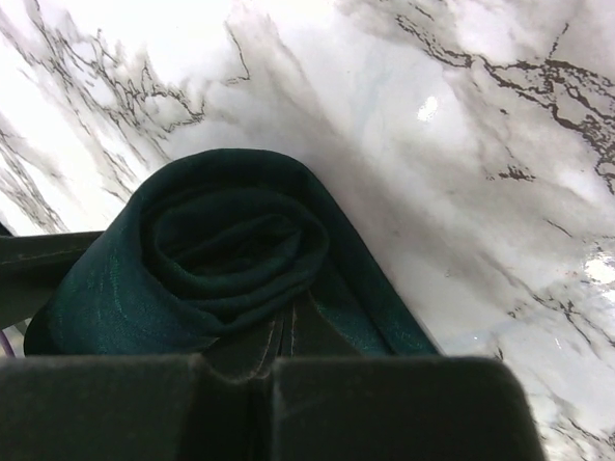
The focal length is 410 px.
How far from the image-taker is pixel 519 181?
10.2 centimetres

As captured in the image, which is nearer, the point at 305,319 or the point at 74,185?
the point at 305,319

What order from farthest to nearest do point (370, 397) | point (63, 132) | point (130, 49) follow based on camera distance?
1. point (63, 132)
2. point (130, 49)
3. point (370, 397)

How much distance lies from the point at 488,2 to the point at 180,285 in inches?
3.78

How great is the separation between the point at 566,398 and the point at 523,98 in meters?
0.093

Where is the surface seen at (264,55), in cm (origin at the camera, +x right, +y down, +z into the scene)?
(-1.3, -5.3, 12.2)

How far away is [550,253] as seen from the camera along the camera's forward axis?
0.107 meters

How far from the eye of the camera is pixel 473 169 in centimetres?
10.7

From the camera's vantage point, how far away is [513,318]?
121 millimetres

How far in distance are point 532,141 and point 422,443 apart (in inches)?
3.49

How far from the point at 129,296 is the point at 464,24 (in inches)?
3.84

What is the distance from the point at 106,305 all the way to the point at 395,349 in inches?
3.90

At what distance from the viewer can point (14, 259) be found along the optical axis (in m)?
0.097

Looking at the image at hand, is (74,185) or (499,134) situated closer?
(499,134)

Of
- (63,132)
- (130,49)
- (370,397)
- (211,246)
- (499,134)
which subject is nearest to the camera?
(370,397)

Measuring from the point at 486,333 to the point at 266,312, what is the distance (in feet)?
0.237

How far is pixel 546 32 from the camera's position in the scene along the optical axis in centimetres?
8.5

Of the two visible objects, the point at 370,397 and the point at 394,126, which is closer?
the point at 370,397

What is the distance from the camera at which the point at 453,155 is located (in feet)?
0.352

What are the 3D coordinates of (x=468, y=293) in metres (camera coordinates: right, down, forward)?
(0.049, 0.019, 0.125)

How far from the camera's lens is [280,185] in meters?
0.135

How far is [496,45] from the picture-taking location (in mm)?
91

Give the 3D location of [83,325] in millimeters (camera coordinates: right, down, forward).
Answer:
(-53, 23, 96)
